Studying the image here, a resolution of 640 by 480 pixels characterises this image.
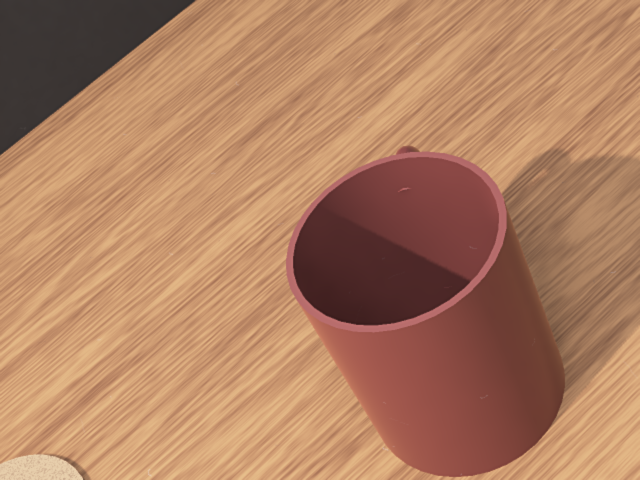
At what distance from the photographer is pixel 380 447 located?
1.734ft

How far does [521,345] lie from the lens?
1.518ft

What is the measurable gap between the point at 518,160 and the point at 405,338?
21.2cm

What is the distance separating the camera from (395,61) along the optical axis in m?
0.70

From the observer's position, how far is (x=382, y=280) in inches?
20.81

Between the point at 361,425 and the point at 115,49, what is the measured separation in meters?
0.38

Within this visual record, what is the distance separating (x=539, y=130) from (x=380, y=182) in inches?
6.40

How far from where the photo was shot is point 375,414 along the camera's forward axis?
1.606ft

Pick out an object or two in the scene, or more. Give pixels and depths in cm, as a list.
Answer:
- mug (453, 356): 44.0 cm

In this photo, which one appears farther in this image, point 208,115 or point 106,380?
point 208,115

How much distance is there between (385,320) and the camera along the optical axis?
0.54m

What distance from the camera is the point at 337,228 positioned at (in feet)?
1.62

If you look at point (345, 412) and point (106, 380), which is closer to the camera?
point (345, 412)

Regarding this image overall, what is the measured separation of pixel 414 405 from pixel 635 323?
4.86 inches

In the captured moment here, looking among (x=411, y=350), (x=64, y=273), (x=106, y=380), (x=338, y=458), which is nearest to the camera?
(x=411, y=350)

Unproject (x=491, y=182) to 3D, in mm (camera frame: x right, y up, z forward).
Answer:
(67, 23, 454)

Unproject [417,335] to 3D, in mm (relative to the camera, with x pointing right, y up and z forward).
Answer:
(36, -35, 428)

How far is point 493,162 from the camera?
24.30 inches
